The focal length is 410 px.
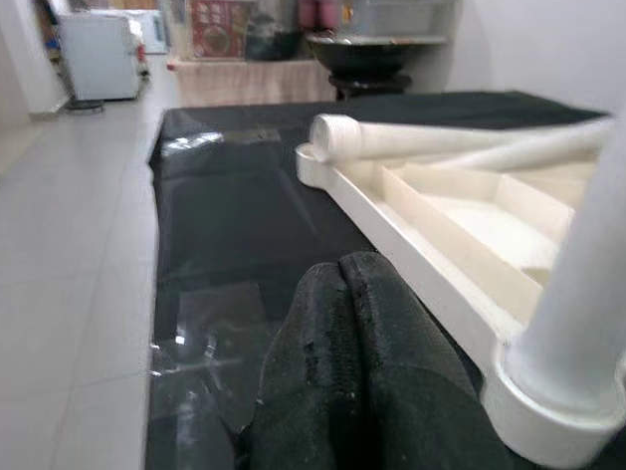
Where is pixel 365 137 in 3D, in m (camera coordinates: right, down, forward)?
(0.055, -0.101, 0.417)

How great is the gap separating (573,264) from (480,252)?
0.440 feet

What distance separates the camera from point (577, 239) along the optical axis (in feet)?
0.524

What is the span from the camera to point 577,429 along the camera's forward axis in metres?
0.170

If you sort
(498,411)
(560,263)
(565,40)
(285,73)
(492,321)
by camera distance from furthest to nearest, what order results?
(285,73) > (565,40) > (492,321) > (498,411) > (560,263)

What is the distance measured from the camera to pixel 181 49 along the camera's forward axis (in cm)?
132.3

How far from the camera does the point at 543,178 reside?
449mm

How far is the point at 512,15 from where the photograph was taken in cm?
92.6

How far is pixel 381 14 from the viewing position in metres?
1.046

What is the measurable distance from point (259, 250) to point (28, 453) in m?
0.928

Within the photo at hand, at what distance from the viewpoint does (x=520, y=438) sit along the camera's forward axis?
0.185 m

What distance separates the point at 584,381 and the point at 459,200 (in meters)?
0.276

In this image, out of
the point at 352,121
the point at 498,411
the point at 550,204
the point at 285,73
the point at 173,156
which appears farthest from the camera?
the point at 285,73

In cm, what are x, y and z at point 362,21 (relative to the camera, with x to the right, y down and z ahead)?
(13.3, -57.0, 106.8)

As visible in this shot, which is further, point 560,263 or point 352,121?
point 352,121

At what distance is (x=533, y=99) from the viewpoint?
865 millimetres

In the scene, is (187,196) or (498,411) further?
(187,196)

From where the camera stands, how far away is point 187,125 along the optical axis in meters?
0.655

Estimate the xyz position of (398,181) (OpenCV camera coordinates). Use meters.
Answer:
(0.086, -0.054, 0.404)

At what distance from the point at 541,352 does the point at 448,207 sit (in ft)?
0.811

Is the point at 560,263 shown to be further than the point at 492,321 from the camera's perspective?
No

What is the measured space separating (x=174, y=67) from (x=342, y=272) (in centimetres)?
137.8

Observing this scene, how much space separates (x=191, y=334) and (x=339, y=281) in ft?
0.683
